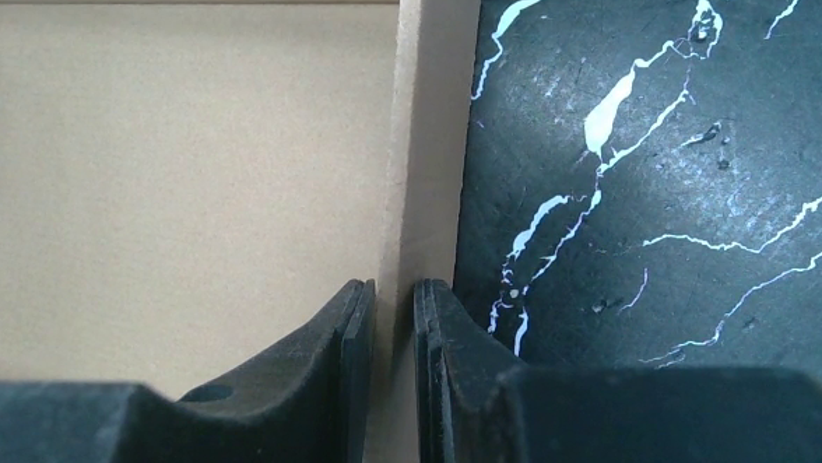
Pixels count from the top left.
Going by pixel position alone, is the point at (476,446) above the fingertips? Nope.
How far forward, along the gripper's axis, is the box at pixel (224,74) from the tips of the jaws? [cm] 9.5 cm.
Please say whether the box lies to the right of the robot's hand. Nope.
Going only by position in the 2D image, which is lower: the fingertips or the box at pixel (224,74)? The fingertips.
